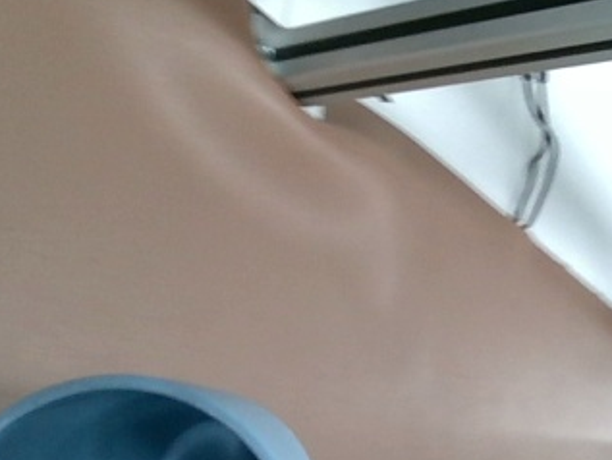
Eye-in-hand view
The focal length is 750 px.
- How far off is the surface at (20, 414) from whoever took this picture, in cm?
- 15.0 centimetres
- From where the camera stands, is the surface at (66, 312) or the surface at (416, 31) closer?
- the surface at (66, 312)
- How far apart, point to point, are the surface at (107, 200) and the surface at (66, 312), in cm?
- 6.2 centimetres
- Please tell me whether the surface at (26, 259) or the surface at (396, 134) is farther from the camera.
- the surface at (396, 134)
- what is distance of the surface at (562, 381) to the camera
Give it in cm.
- 101.5 centimetres
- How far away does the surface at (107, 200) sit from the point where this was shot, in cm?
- 38.9 centimetres
